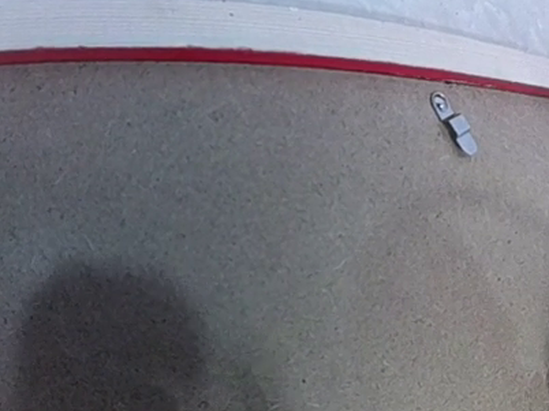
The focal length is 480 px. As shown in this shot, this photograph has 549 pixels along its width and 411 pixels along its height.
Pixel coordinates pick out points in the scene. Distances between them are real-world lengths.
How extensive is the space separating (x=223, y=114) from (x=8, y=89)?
5.3cm

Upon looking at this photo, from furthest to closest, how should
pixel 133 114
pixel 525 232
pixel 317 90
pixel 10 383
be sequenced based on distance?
pixel 525 232 → pixel 317 90 → pixel 133 114 → pixel 10 383

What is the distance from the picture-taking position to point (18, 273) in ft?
0.298

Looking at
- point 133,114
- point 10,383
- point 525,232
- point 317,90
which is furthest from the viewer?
point 525,232

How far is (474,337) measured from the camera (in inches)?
5.27

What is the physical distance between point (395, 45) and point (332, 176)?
0.048m

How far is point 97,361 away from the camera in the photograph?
0.093 metres

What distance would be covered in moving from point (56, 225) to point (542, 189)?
16.4 cm

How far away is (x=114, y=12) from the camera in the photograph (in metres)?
0.107

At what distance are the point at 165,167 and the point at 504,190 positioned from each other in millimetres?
114

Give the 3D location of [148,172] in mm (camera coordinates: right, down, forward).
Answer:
(-29, -8, 107)

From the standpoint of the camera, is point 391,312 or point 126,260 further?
point 391,312

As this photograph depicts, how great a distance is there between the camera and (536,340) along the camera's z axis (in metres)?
0.145

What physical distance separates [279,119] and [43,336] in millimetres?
78

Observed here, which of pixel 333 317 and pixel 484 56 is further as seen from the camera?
pixel 484 56

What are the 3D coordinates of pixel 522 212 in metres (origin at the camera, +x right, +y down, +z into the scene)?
(0.088, 0.002, 0.155)

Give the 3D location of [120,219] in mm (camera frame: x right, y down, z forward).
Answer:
(-34, 3, 103)

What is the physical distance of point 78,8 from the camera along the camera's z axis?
0.103 metres

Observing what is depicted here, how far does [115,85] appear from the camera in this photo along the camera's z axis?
10.9 centimetres

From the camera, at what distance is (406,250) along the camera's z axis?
0.131m

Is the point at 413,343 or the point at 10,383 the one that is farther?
the point at 413,343

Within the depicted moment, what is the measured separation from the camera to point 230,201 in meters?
0.114

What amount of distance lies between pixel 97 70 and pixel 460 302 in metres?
0.118
